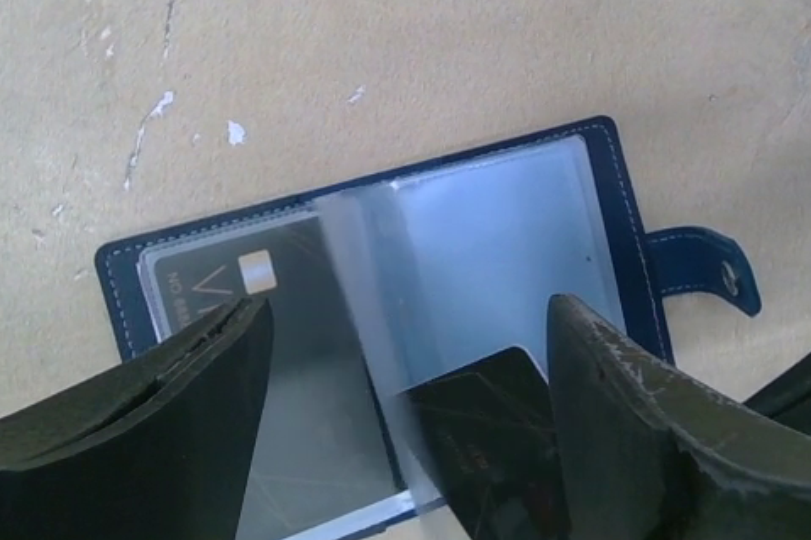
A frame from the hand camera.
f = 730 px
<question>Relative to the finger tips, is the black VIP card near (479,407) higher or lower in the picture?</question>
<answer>Lower.</answer>
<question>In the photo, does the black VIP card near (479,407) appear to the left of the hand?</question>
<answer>No.</answer>
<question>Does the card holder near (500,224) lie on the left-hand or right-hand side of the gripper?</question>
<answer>Right.</answer>
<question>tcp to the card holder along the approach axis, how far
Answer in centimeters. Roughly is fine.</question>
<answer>6 centimeters.</answer>
